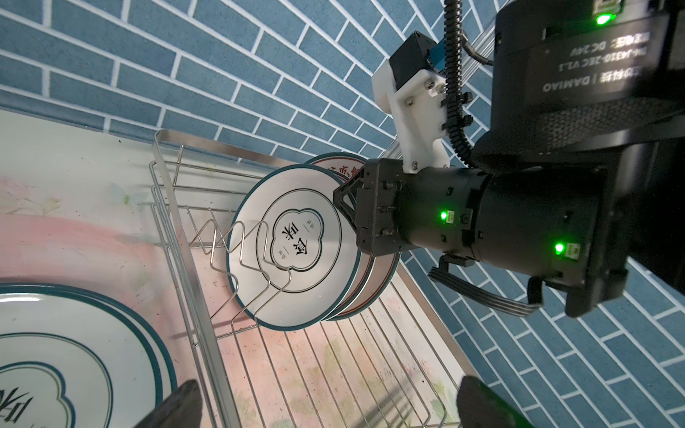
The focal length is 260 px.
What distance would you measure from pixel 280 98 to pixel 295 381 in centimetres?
44.7

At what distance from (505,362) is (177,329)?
69.5 centimetres

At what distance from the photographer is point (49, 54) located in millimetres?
310

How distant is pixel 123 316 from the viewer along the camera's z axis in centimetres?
21.2

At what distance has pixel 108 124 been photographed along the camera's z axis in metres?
0.39

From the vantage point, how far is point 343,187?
0.897ft

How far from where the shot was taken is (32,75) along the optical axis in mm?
313

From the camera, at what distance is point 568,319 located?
1.814ft

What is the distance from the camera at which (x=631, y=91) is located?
0.358 feet

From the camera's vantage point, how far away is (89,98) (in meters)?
0.36

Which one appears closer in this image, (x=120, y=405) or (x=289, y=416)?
(x=120, y=405)

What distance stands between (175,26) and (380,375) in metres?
0.54

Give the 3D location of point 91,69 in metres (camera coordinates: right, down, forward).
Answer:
(-0.324, -0.173, 0.338)

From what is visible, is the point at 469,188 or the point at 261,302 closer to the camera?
the point at 469,188

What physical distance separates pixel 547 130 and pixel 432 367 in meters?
0.48

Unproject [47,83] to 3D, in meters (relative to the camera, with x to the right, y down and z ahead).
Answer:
(-0.369, -0.152, 0.324)

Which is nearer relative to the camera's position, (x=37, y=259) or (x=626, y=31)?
(x=626, y=31)

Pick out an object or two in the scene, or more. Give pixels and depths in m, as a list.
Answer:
- quatrefoil plate (45,367): 0.168 m
